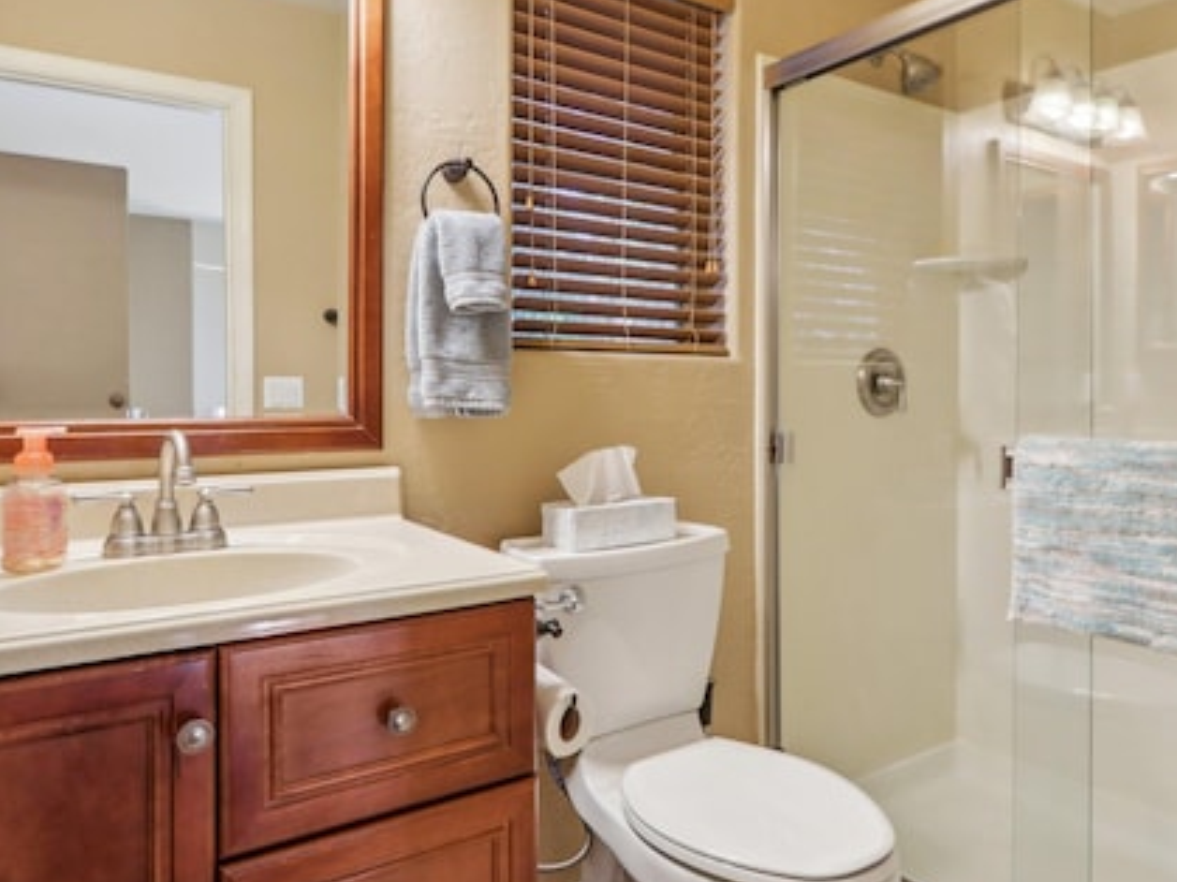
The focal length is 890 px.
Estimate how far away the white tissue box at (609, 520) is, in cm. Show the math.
Endpoints: (542, 528), (677, 519)
Actual size ≈ 24.3 cm
Apparent size = √((677 - 542)² + (528 - 519)²) = 135 px
Distance from the camera = focal length × actual size / apparent size = 890 × 24.3 / 135 = 160.2 cm
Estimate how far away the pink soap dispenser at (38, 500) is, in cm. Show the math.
Endpoints: (33, 425), (33, 573)
Actual size ≈ 18.6 cm
Apparent size = 573 - 425 = 148 px
Distance from the camera = focal length × actual size / apparent size = 890 × 18.6 / 148 = 111.9 cm
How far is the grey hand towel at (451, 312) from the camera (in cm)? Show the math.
Endpoints: (458, 208), (458, 416)
Actual size ≈ 35.2 cm
Apparent size = 416 - 208 = 208 px
Distance from the camera = focal length × actual size / apparent size = 890 × 35.2 / 208 = 150.6 cm
